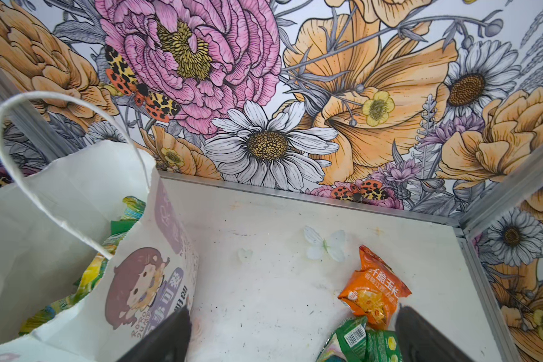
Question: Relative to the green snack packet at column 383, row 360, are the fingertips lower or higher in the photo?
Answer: The fingertips are higher in the photo.

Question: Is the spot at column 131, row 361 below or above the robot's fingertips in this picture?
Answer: The spot at column 131, row 361 appears below the robot's fingertips in the picture.

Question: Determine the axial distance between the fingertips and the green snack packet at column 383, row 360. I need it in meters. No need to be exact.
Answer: Approx. 0.12 m.

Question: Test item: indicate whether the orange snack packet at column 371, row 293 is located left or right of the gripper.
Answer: right

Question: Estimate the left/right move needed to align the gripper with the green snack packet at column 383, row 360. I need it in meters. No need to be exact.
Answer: Around 0.14 m right.

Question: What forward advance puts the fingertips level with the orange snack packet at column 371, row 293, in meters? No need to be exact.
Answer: The orange snack packet at column 371, row 293: 0.20 m.

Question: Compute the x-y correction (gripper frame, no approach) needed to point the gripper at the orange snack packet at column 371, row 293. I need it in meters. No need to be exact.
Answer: Move the gripper 0.14 m right and 0.23 m down.

